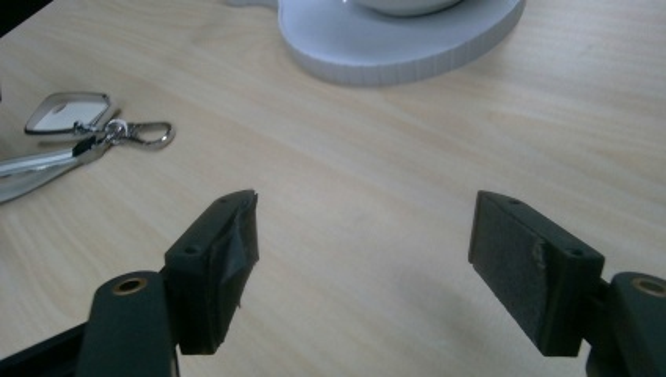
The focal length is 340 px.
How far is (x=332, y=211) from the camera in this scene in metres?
0.172

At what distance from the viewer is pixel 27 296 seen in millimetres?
190

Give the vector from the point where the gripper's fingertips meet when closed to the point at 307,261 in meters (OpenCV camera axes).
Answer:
(-0.021, 0.028, 0.049)

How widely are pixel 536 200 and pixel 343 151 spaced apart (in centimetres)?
9.7

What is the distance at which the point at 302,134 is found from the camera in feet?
0.669

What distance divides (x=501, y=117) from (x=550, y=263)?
127 millimetres

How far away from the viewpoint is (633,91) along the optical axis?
167 mm

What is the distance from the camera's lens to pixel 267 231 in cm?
17.5

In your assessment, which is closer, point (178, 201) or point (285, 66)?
point (178, 201)

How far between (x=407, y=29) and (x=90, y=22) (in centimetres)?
34.8

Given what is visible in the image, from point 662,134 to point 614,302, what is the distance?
0.141 metres

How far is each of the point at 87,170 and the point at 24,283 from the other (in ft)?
0.257

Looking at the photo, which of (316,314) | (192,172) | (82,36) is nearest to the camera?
(316,314)

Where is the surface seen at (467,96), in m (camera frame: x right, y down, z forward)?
(0.075, -0.051, 0.189)

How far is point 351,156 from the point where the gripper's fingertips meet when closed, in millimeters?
78

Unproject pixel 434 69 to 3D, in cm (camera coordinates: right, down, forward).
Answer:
(5.9, -6.9, 19.9)

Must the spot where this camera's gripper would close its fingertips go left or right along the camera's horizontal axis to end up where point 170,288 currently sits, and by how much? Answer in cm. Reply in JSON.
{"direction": "left", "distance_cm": 4.1}

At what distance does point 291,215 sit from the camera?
176 mm

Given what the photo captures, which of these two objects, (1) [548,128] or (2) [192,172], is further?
(2) [192,172]

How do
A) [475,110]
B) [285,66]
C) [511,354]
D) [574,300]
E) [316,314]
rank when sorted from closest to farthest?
1. [574,300]
2. [511,354]
3. [316,314]
4. [475,110]
5. [285,66]

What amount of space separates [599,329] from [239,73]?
246 millimetres

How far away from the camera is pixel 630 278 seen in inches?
2.53

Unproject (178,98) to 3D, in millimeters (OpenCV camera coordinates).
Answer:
(-114, -67, 252)

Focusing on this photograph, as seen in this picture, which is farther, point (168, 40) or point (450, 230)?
point (168, 40)

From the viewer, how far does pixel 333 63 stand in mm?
210

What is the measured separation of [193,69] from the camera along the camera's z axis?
10.49 inches

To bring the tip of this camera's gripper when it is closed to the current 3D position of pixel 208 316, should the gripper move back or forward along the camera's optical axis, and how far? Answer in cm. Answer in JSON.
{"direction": "back", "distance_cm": 4.4}
